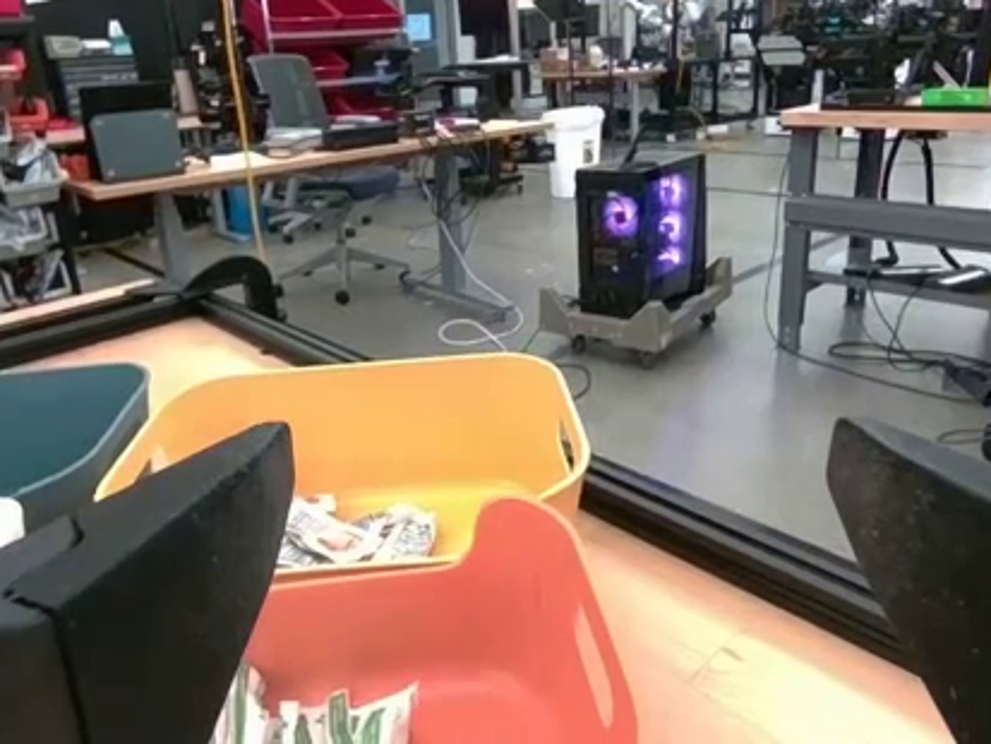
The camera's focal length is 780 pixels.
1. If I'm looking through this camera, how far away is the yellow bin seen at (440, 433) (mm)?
about 444 mm
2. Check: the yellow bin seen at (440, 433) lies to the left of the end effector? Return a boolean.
true
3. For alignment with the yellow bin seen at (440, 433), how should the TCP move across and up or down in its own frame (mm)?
left by 34 mm, down by 163 mm
